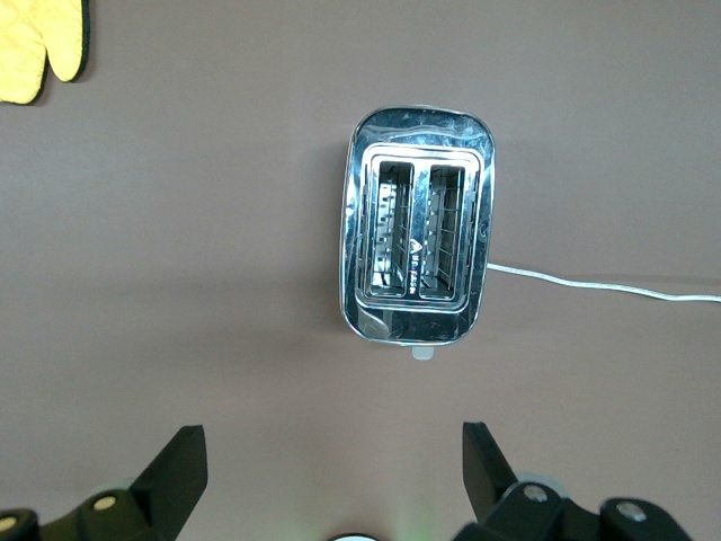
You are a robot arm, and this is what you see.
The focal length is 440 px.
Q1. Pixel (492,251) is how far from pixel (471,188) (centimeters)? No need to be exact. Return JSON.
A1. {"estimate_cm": 21}

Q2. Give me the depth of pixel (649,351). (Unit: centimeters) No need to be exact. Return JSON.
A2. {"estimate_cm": 66}

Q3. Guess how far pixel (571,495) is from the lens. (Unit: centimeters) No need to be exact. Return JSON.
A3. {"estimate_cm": 69}

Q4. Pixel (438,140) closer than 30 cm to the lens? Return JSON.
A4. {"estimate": false}

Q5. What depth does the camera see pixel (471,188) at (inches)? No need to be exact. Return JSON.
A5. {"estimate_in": 18}

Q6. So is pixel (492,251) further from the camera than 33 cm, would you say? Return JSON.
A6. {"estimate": true}

